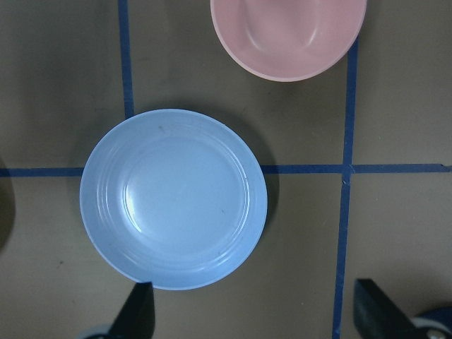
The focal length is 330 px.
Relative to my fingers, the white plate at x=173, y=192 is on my left.
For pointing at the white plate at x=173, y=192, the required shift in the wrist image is up.
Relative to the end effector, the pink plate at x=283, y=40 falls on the right.
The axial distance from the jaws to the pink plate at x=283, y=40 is nineteen centimetres.
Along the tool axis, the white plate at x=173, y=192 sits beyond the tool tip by twenty-one centimetres.
